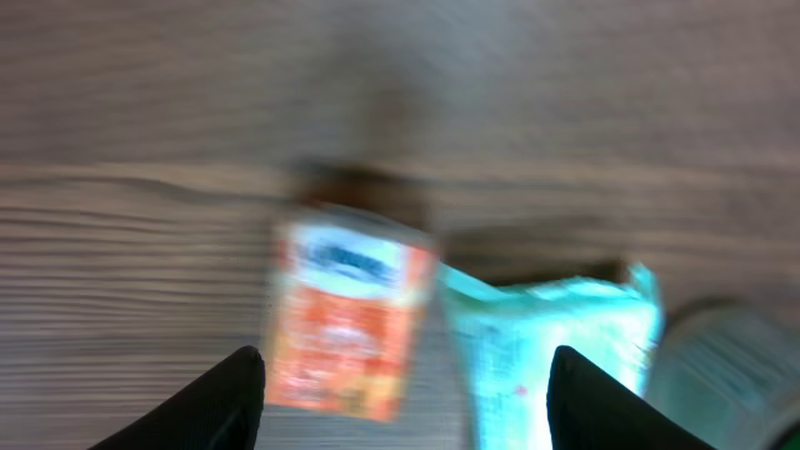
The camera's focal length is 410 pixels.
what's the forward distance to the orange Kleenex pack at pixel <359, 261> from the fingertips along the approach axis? 1.8 inches
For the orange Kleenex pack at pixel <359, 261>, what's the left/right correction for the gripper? left 0.5 inches
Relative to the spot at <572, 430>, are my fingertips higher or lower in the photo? higher
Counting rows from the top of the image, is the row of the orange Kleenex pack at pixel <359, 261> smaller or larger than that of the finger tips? smaller
